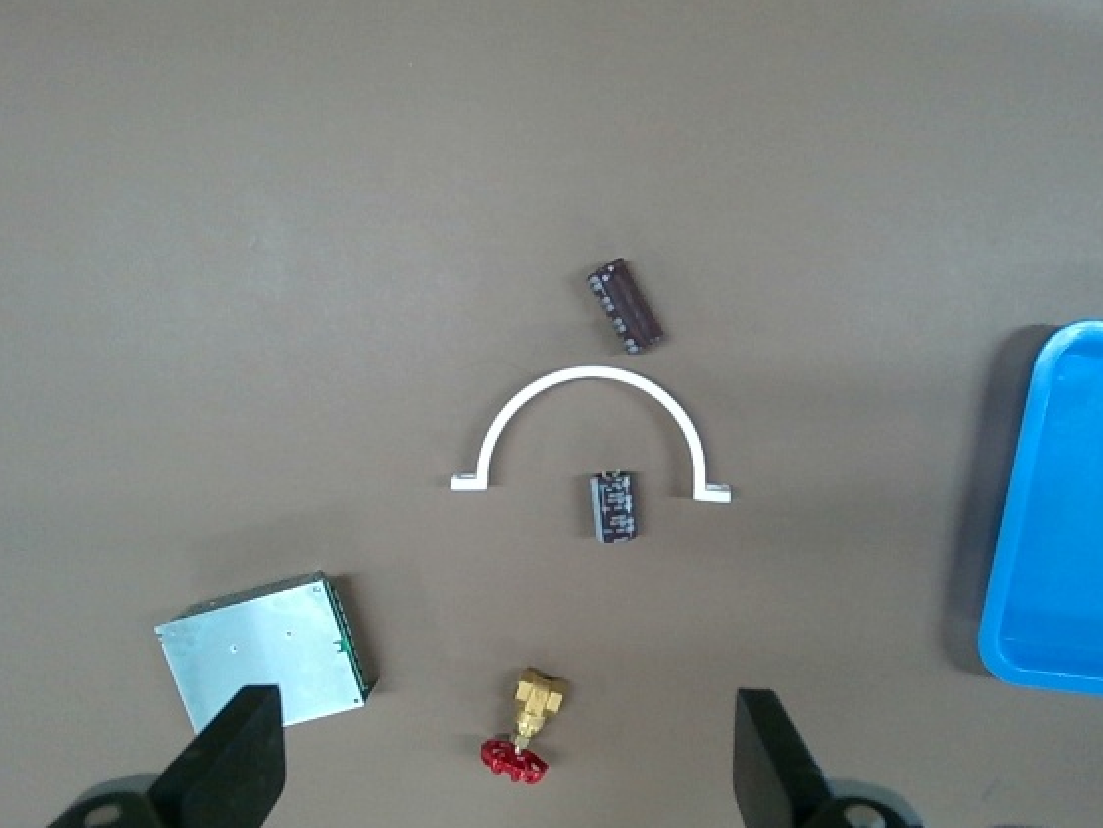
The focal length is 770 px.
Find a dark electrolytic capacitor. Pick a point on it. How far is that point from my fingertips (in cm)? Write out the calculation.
Where the fingertips would meet: pixel (508, 730), depth ≈ 16.4 cm
Dark electrolytic capacitor: pixel (614, 288), depth ≈ 52.4 cm
Ahead = object depth − fingertip depth = 52.4 − 16.4 = 36.0 cm
Right of the fingertips ≈ 5.0 cm
Down from the fingertips ≈ -16.6 cm
Straight-line distance = √(ahead² + right² + down²) = √(36.0² + 5.0² + (-16.6)²) = 40.0 cm
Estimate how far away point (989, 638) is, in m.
0.544
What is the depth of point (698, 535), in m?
0.571
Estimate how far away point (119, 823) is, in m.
0.103
